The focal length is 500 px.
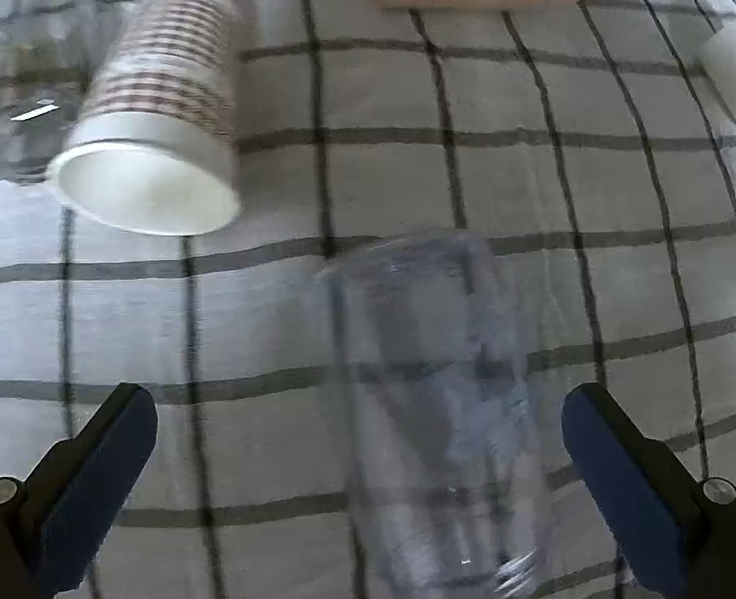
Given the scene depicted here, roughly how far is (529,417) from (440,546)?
6.6 cm

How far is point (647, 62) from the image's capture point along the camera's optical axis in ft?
0.802

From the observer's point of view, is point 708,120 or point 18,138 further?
point 708,120

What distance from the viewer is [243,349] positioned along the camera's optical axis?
19.7 centimetres

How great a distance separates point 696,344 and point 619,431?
17.3cm

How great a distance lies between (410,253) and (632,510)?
148 mm

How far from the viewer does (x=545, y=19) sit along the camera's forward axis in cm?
24.2

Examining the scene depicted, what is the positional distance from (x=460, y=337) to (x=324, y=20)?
0.171 metres

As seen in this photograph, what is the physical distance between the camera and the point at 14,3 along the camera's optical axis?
7.00 inches

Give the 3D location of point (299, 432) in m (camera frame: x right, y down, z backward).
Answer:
(-0.027, 0.053, -0.193)

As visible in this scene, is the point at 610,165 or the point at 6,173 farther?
the point at 610,165

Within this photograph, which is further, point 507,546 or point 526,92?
point 526,92

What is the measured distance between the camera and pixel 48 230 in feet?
0.645

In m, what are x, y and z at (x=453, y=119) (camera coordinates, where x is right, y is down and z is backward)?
(0.041, -0.085, -0.223)

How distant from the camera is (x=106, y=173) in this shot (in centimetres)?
15.2

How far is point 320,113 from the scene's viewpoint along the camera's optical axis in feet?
0.713

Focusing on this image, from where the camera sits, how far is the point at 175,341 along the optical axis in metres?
0.195

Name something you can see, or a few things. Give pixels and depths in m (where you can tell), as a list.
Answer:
- clear plastic cup [438,426]
- checked cloth [333,86]: 0.220 m
- striped paper cup [159,110]: 0.143 m
